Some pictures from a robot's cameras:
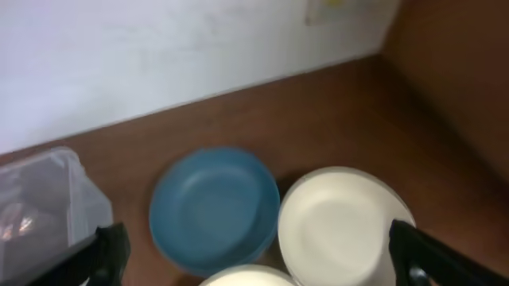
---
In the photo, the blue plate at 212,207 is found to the left of the gripper.
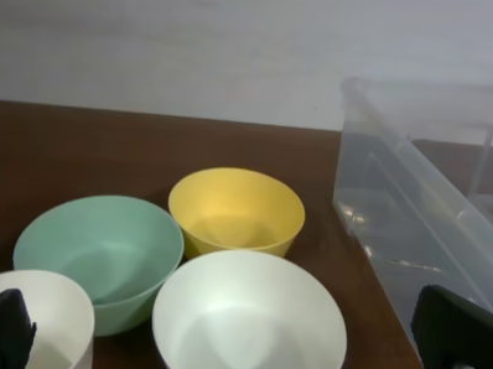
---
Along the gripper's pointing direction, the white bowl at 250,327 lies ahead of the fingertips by 5.4 inches.
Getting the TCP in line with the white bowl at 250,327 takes 0.7 inches right and 6.2 inches down.
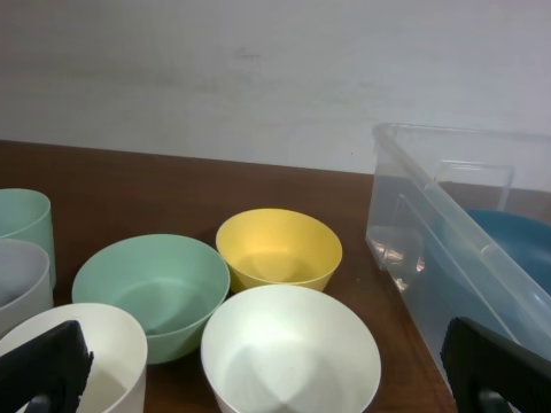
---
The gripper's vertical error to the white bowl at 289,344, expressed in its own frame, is 6.1 inches down.
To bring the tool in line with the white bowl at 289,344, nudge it right.
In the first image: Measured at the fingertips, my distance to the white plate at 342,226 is 14.7 inches.
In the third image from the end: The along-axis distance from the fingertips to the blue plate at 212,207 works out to 11.3 inches.
